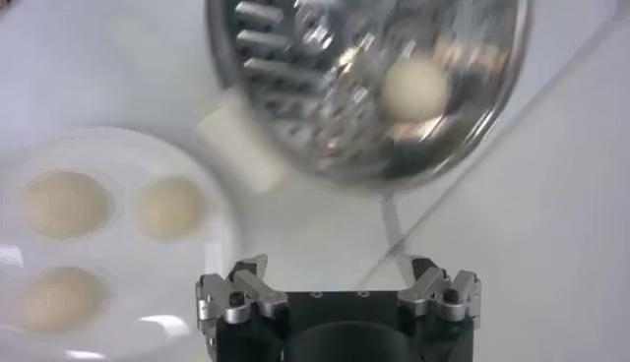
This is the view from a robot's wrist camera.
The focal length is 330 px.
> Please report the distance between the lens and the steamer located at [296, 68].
approx. 31.5 centimetres
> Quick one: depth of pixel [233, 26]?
approx. 28.6 centimetres
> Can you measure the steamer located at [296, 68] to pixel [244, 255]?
approx. 29.9 centimetres
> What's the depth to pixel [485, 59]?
approx. 34.3 centimetres
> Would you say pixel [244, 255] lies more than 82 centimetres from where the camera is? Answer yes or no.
no
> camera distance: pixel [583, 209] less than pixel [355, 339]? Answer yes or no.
no
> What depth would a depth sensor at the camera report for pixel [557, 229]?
approx. 71.9 centimetres
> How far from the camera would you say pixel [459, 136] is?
approx. 32.9 centimetres
